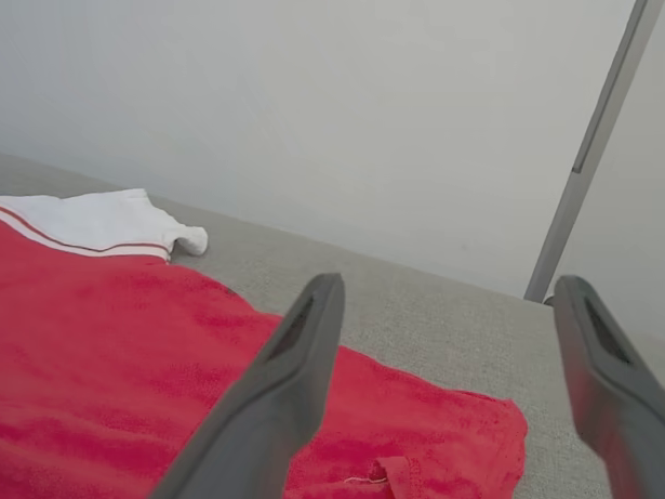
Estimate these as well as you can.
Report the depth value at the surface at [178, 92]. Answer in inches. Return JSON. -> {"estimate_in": 27.7}
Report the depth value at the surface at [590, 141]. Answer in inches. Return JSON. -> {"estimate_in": 22.8}
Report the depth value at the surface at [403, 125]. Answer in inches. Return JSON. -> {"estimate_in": 24.9}
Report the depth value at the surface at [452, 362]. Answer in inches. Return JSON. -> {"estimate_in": 14.6}
